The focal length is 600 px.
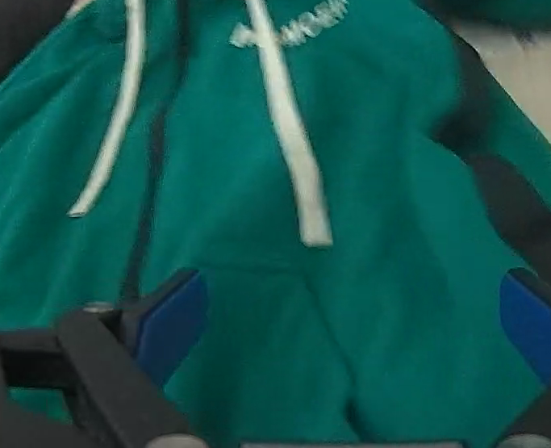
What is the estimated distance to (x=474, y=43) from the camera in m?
0.353

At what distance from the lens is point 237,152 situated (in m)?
0.364

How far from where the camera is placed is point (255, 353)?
28.2 centimetres

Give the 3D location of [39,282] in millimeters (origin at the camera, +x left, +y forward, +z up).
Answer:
(156, 377, -42)

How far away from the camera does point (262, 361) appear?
0.279 metres

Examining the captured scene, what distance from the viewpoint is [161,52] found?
492 millimetres

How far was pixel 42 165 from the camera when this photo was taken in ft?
1.415

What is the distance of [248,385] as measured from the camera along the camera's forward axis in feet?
0.900

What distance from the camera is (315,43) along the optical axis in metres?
0.386

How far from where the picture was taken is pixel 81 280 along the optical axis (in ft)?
1.181
